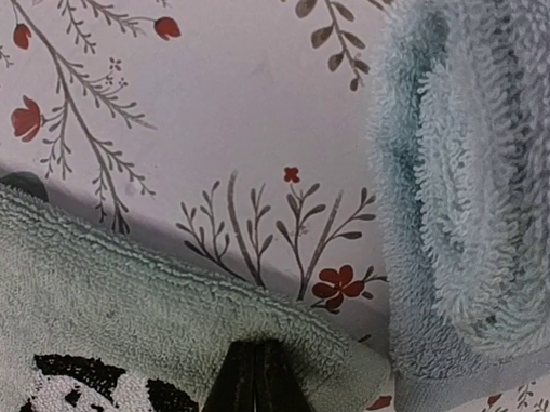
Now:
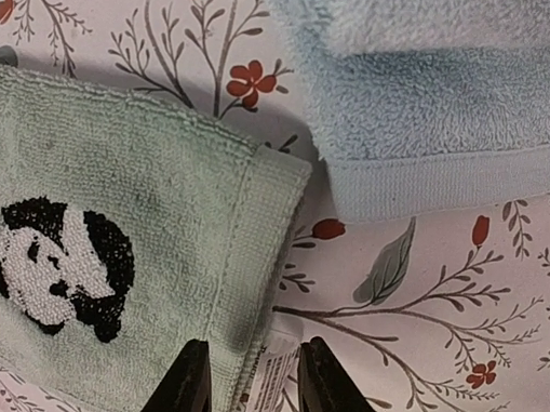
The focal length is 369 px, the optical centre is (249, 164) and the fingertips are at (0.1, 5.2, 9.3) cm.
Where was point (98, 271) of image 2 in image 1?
out of view
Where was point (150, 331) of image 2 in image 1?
out of view
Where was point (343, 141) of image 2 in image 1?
[423, 365]
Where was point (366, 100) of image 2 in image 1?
[455, 337]
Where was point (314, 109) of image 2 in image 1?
[402, 330]
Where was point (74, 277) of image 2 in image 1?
out of view
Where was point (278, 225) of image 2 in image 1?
out of view
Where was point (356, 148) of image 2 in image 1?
[433, 371]
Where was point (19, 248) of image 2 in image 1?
[55, 391]
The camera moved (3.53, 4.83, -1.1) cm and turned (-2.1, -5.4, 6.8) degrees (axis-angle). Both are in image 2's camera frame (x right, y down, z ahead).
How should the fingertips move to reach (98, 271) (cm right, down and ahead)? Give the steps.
In image 1: out of view, so can't triangulate
Depth by eye: about 10.8 cm
Right of the camera: about -4.8 cm
Down from the camera: about 3.4 cm
From the fingertips = (right, down, depth) - fingertips = (-4.8, 3.4, 10.8) - (0.1, 5.2, 9.3) = (-4.9, -1.8, 1.5) cm
Between the fingers? no
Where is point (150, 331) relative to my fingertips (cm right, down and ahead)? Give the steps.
In image 1: out of view, so can't triangulate
Depth by eye: about 11.0 cm
Right of the camera: about -3.2 cm
Down from the camera: about 5.5 cm
From the fingertips = (right, down, depth) - fingertips = (-3.2, 5.5, 11.0) - (0.1, 5.2, 9.3) = (-3.3, 0.3, 1.7) cm
Between the fingers? maybe
